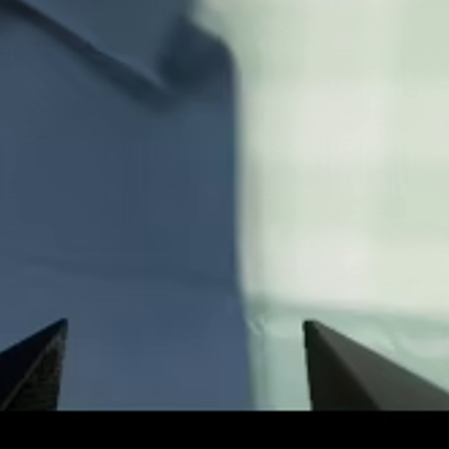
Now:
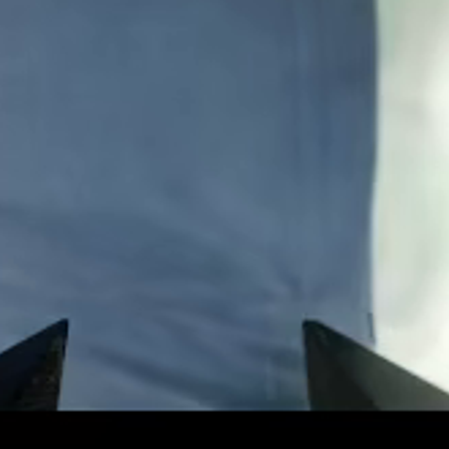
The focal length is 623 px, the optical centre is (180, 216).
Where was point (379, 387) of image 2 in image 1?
on the gripper
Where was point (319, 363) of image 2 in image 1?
on the gripper
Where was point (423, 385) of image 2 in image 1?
on the gripper
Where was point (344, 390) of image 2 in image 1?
on the gripper
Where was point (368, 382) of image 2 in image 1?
on the gripper
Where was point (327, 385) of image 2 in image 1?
on the gripper
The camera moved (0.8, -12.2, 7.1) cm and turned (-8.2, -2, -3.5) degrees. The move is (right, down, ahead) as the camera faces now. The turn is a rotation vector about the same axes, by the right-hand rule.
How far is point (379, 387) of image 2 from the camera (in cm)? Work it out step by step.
Match in image 1: it moves with the camera, so can't triangulate
Depth ≈ 14.5 cm
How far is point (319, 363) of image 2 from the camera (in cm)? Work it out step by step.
Match in image 1: it moves with the camera, so can't triangulate
Depth ≈ 17.8 cm
